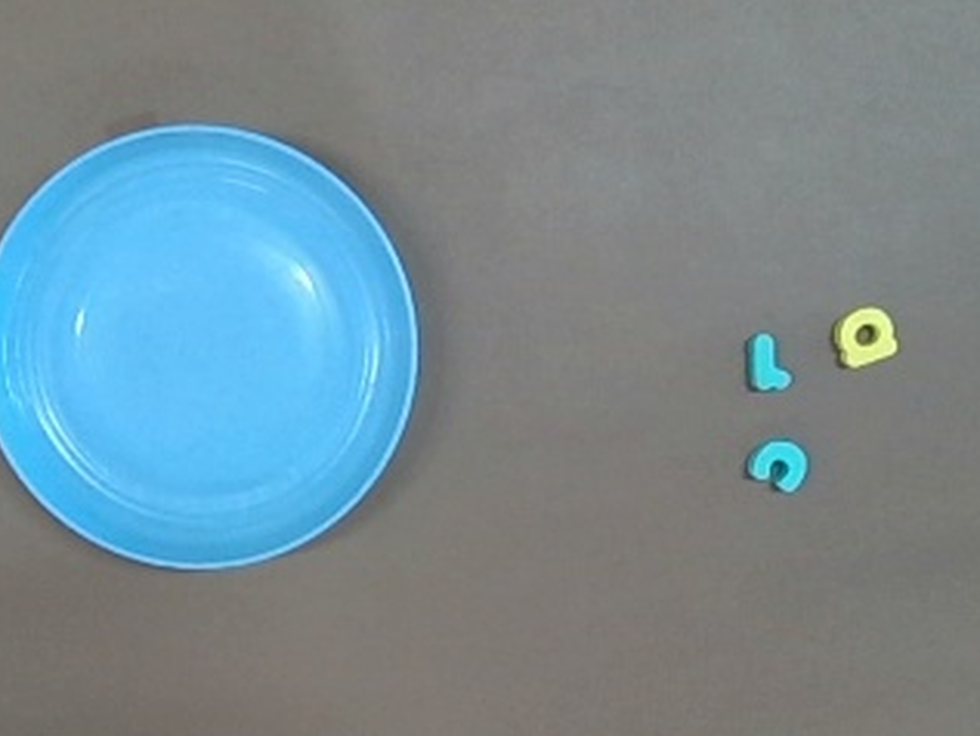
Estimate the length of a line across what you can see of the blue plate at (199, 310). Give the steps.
True size: about 19.6 cm
Edges: (196, 128), (196, 567)
Size in the image = 567 - 128 = 439 px
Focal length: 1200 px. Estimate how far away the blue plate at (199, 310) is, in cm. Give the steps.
Distance = focal length * true size / size in the image = 1200 * 19.6 / 439 = 53.6 cm
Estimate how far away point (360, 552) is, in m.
0.571
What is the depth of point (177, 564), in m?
0.548
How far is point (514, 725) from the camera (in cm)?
58.3
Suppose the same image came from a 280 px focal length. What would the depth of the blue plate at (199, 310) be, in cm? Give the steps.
Distance = focal length * true size / size in the image = 280 * 19.6 / 439 = 12.5 cm
